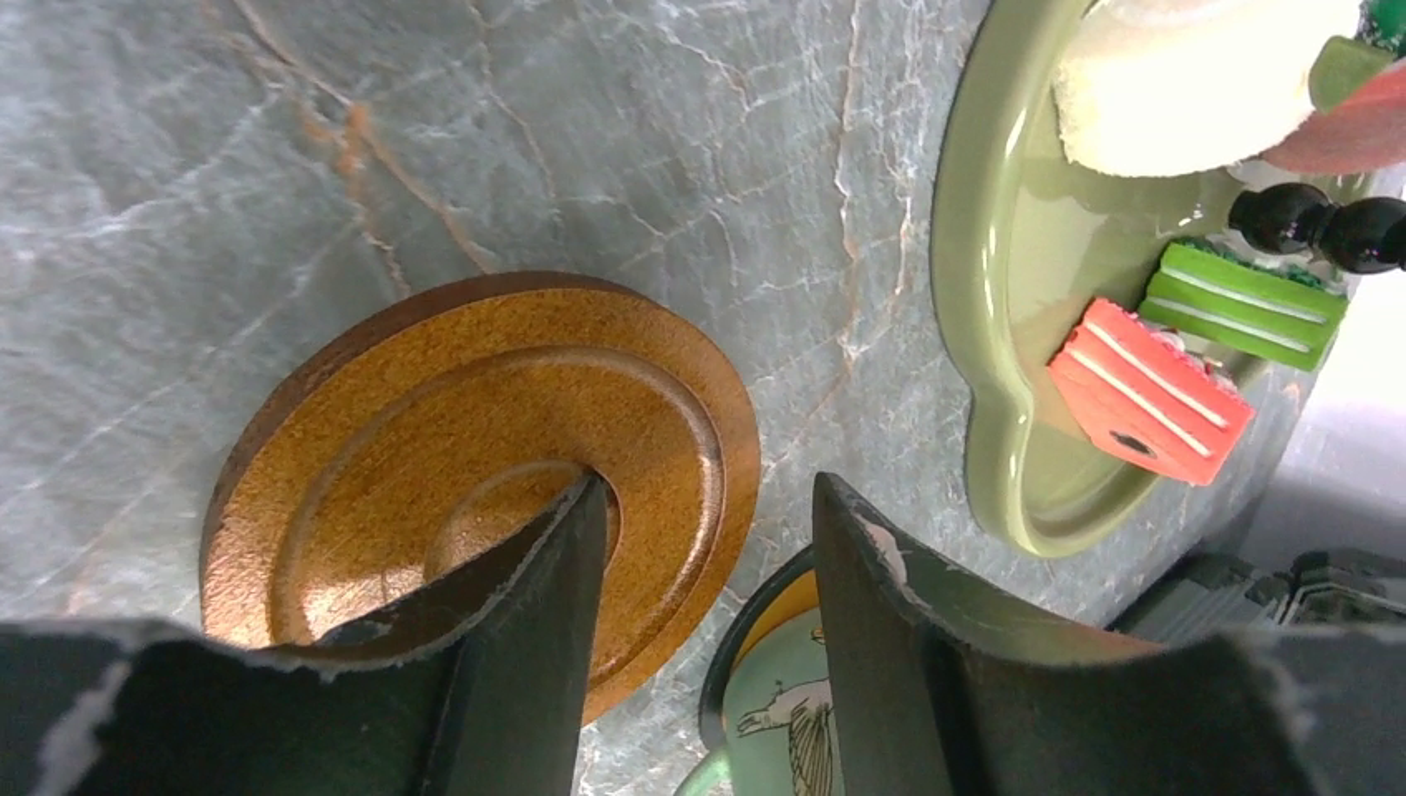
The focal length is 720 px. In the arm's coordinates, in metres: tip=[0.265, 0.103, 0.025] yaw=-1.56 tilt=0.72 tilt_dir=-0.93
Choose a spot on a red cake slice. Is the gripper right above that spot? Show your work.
Red cake slice: pixel (1164, 418)
Spot straight below the gripper: (679, 468)
Offset right in the image ~ 0.179 m
Offset up in the image ~ -0.034 m (measured in the arm's xy plane; from this camera angle, the point appears above the landing spot)
Image right, in the arm's axes = (cos(yaw), sin(yaw)) = (cos(-1.56), sin(-1.56)) = (0.011, -1.000)
Image up, in the arm's axes = (-sin(yaw), cos(yaw)) = (1.000, 0.011)
Move = offset right * image right + offset up * image up = 0.179 * (0.011, -1.000) + (-0.034) * (1.000, 0.011) = (-0.032, -0.179) m
Target = tip + move = (0.265, 0.103) + (-0.032, -0.179) = (0.233, -0.076) m
Distance to move = sqrt((-0.032)**2 + (-0.179)**2) = 0.182 m
Lined up (within 0.02 m)? 0.182 >= 0.02, so no
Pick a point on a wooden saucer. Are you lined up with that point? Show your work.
Wooden saucer: pixel (519, 380)
Spot straight below the gripper: (679, 468)
Offset right in the image ~ -0.033 m
Offset up in the image ~ 0.030 m
Image right, in the arm's axes = (cos(yaw), sin(yaw)) = (cos(-1.56), sin(-1.56)) = (0.011, -1.000)
Image up, in the arm's axes = (-sin(yaw), cos(yaw)) = (1.000, 0.011)
Move = offset right * image right + offset up * image up = -0.033 * (0.011, -1.000) + 0.030 * (1.000, 0.011) = (0.030, 0.033) m
Target = tip + move = (0.265, 0.103) + (0.030, 0.033) = (0.295, 0.136) m
Distance to move = sqrt(0.030**2 + 0.033**2) = 0.045 m
Lined up (within 0.02 m)? 0.045 >= 0.02, so no
